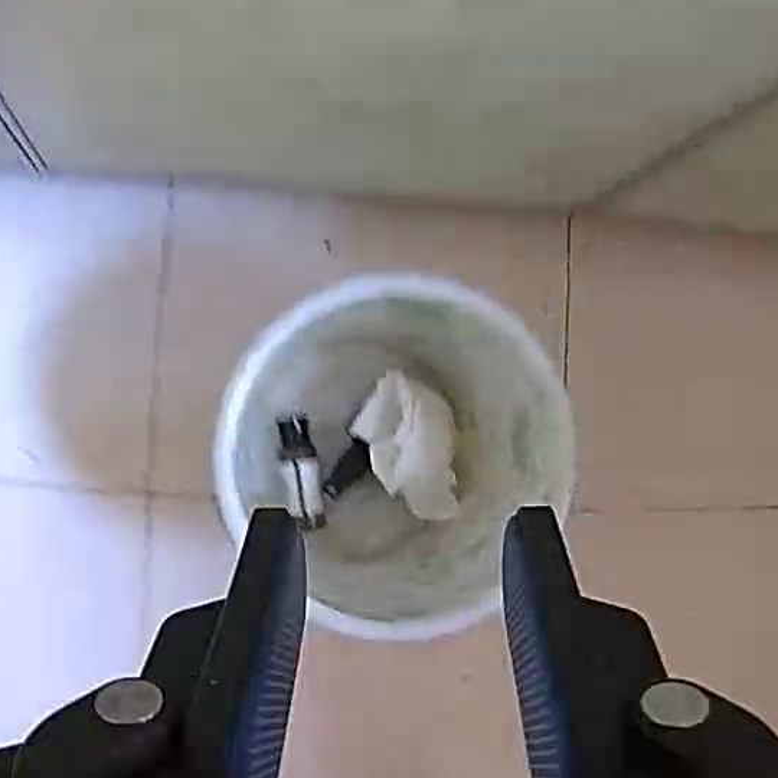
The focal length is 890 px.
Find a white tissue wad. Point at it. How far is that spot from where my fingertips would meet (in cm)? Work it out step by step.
Where the fingertips would meet: pixel (410, 547), depth ≈ 13.1 cm
White tissue wad: pixel (405, 422), depth ≈ 43.5 cm
Ahead = object depth − fingertip depth = 43.5 − 13.1 = 30.4 cm
Right of the fingertips ≈ -0.3 cm
Down from the fingertips ≈ 1.8 cm
Straight-line distance = √(ahead² + right² + down²) = √(30.4² + (-0.3)² + 1.8²) = 30.5 cm
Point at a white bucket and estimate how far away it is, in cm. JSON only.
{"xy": [389, 572], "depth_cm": 43.0}
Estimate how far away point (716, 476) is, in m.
0.609
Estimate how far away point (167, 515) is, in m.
0.542
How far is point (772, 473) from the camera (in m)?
0.619
